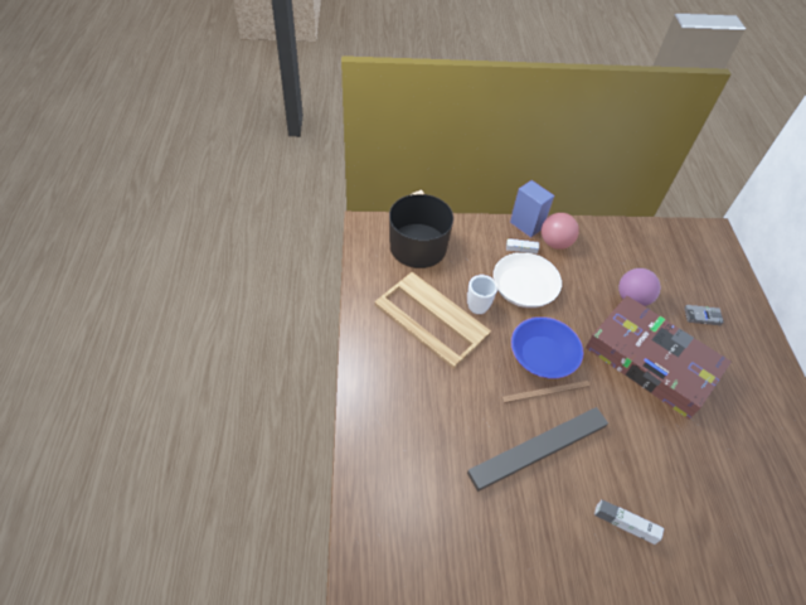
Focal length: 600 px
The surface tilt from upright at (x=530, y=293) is 90 degrees.
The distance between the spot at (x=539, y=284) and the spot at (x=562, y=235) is 0.099 m.
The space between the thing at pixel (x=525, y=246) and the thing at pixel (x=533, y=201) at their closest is 0.024 m.
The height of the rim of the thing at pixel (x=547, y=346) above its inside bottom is 0.023 m.
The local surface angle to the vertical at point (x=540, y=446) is 89 degrees.
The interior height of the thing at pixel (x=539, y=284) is 0.021 m.
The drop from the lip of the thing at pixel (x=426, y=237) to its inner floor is 0.074 m.
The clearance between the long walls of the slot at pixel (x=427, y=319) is 0.036 m.
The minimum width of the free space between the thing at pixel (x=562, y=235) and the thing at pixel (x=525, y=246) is 0.011 m.
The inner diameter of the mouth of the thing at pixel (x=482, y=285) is 0.041 m.
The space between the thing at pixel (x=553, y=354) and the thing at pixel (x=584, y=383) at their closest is 0.016 m.
